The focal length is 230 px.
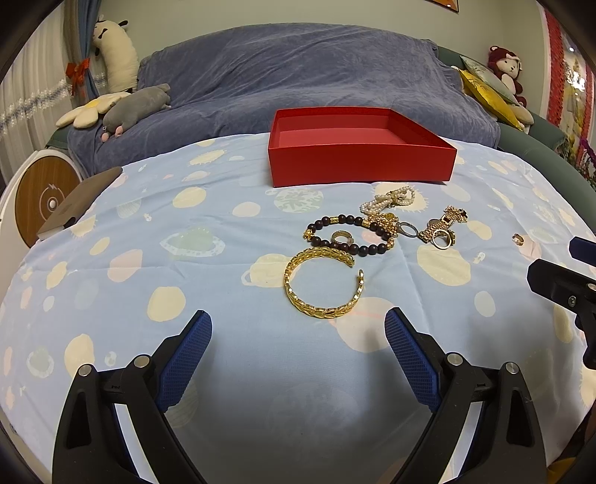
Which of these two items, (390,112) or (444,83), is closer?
(390,112)

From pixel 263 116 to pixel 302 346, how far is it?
856 millimetres

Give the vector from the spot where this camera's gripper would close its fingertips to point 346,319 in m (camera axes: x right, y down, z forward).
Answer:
(0.031, 0.010, 0.013)

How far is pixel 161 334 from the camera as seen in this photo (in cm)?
13.6

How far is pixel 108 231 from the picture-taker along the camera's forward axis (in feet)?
0.753

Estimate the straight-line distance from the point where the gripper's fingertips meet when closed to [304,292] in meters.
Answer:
0.031

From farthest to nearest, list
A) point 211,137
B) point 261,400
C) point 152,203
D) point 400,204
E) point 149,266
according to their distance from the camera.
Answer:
1. point 211,137
2. point 152,203
3. point 400,204
4. point 149,266
5. point 261,400

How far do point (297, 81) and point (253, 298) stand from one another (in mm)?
1213

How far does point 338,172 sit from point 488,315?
21.4 centimetres

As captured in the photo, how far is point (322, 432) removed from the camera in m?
0.095

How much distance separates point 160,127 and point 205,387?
1.018 meters

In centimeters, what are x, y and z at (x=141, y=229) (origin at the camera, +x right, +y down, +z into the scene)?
(-18.5, -2.5, 22.4)

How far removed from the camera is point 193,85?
101.0 centimetres

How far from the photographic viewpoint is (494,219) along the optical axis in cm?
21.3

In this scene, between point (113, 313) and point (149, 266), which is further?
point (149, 266)

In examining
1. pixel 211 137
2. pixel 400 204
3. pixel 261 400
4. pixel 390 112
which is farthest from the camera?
pixel 211 137

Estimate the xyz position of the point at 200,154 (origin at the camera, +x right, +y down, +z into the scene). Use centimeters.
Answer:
(-18.2, -17.7, 37.1)

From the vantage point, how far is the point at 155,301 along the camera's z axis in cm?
15.6

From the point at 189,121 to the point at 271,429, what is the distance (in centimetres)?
99.2

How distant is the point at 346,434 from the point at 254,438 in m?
0.049

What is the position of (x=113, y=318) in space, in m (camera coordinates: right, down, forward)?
(-0.158, 0.057, 0.143)

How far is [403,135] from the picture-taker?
0.368 m

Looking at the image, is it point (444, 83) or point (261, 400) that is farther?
point (444, 83)

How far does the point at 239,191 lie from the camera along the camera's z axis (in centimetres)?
26.3

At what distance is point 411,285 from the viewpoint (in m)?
0.159

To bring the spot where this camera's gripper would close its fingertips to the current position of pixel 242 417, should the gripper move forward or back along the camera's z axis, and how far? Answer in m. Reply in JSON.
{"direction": "back", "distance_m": 0.030}

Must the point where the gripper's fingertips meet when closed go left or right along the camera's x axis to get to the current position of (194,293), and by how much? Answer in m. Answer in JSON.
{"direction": "left", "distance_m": 0.080}
